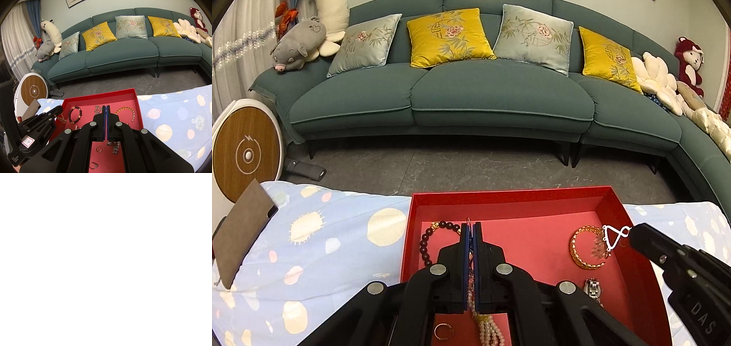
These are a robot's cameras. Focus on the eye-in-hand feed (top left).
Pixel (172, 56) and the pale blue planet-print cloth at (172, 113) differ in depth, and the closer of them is the pale blue planet-print cloth at (172, 113).
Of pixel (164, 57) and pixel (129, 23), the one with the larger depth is pixel (129, 23).
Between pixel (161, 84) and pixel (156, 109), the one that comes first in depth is pixel (156, 109).
